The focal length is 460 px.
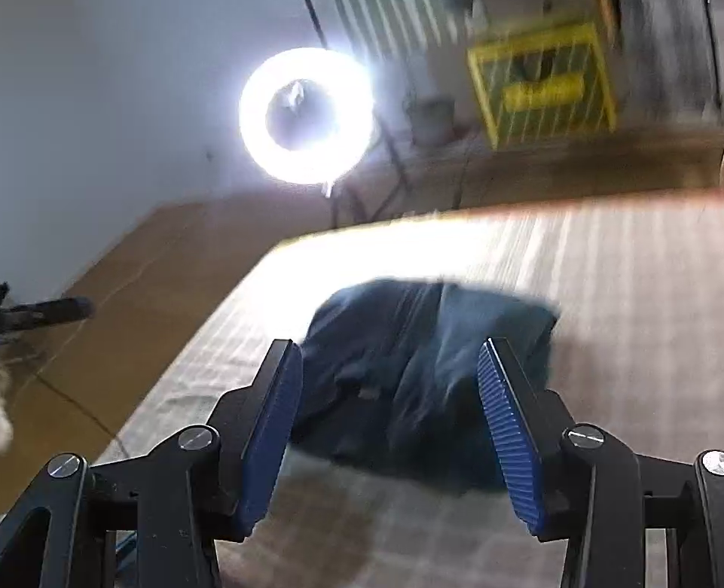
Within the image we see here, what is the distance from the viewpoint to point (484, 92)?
0.946 meters

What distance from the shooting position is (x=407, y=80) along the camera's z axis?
1191 mm

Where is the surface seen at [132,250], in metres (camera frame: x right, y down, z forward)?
(-1.200, -0.192, 2.192)

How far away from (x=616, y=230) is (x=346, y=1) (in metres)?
0.875

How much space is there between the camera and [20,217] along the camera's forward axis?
73.21 inches

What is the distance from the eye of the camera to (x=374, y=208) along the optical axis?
4.751 feet

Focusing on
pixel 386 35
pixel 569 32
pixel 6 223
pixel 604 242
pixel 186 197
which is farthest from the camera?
pixel 186 197

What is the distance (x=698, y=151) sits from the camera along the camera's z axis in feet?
3.208

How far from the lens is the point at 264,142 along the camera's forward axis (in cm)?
80.0

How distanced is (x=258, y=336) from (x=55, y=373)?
1.380 meters

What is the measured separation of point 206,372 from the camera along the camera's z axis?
0.671 metres

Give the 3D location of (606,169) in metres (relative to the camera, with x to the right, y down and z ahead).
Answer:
(0.669, -0.326, 1.106)

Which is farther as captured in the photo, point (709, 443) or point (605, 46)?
point (605, 46)

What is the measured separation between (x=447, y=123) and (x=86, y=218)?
6.703ft

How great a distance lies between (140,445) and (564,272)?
2.028ft

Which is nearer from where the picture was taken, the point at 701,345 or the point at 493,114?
the point at 701,345

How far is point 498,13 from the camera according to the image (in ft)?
3.223

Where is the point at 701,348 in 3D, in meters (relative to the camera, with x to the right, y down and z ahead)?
(0.316, 0.064, 0.349)

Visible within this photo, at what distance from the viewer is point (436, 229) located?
70.4 centimetres

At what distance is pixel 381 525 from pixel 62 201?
2.407 meters

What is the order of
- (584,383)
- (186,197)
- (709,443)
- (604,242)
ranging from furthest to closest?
(186,197)
(604,242)
(584,383)
(709,443)

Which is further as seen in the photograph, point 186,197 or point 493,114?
point 186,197

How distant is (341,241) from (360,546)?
0.540 m
